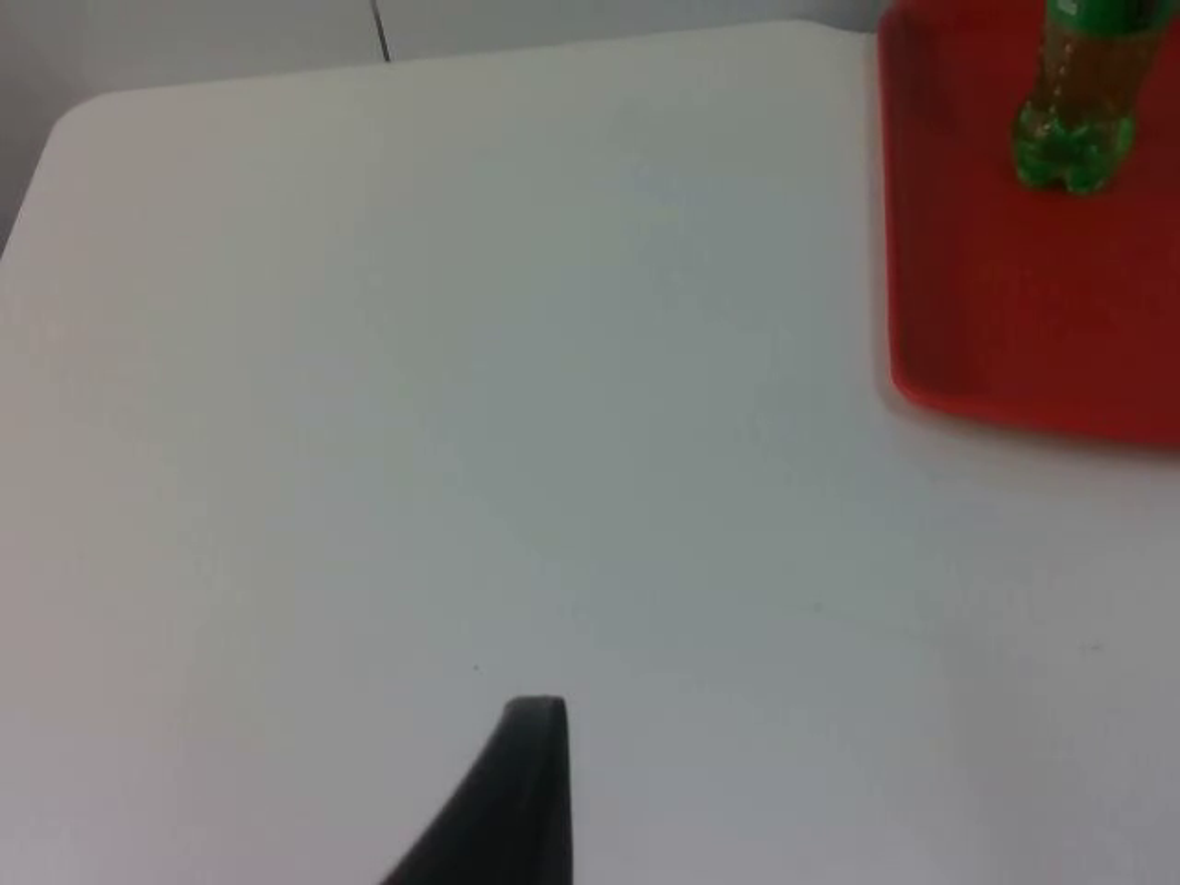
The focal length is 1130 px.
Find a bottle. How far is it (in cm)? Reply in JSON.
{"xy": [1075, 124], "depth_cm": 57.6}
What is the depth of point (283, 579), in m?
0.484
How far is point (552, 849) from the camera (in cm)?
9.2
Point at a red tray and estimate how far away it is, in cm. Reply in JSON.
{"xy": [1035, 303], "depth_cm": 55.6}
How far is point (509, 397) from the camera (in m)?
0.543
